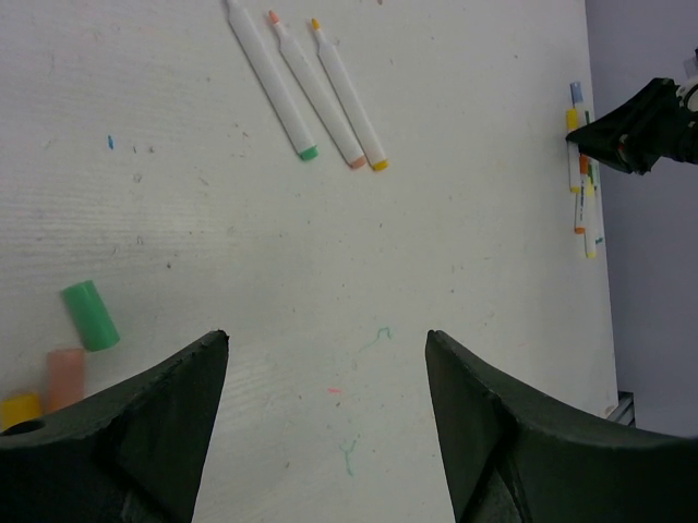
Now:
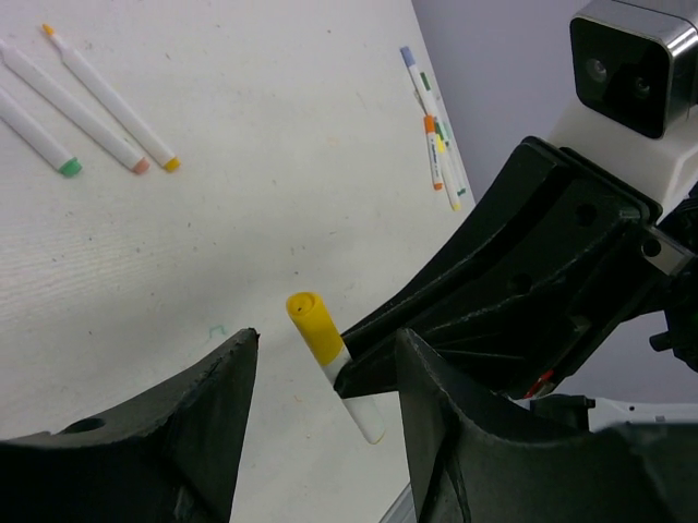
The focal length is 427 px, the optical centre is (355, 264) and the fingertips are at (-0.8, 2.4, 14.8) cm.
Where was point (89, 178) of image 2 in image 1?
[318, 165]
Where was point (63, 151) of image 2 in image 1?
[309, 137]
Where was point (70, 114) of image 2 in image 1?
[316, 104]
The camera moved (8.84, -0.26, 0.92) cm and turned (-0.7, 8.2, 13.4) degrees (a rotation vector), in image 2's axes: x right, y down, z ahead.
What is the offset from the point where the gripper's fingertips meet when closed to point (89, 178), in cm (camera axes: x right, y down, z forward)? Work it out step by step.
Match in image 1: (318, 165)
Lens distortion: small
Corrected for the turn = (318, 165) rotated by (0.7, -8.2, -13.4) degrees = (232, 176)
Parallax in x = 232 - 89 = 143 px
Pixels from centre = 232 - 355 = -123 px
Depth = (focal length · move right - pixels from centre · move ahead) / parallax = (427 · 8.84 - (-123) · 0.92) / 143 = (3774.68 - (-113.16)) / 143 = 3887.84 / 143 = 27.2 cm
Right of the camera ≈ -17.2 cm
Down from the camera ≈ -5.6 cm
Offset = (right, down, depth) - fingertips = (-17.2, -5.6, 27.2) - (-0.8, 2.4, 14.8) = (-16.4, -8.0, 12.4) cm
Would closing now pinch that exact spot? no
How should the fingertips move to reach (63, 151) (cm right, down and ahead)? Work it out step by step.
Match in image 1: (309, 137)
Lens distortion: small
Corrected for the turn = (309, 137) rotated by (0.7, -8.2, -13.4) degrees = (216, 149)
Parallax in x = 216 - 63 = 153 px
Pixels from centre = 216 - 355 = -139 px
Depth = (focal length · move right - pixels from centre · move ahead) / parallax = (427 · 8.84 - (-139) · 0.92) / 153 = (3774.68 - (-127.88)) / 153 = 3902.56 / 153 = 25.5 cm
Right of the camera ≈ -17.7 cm
Down from the camera ≈ -6.9 cm
Offset = (right, down, depth) - fingertips = (-17.7, -6.9, 25.5) - (-0.8, 2.4, 14.8) = (-16.9, -9.3, 10.7) cm
Would closing now pinch that exact spot? no
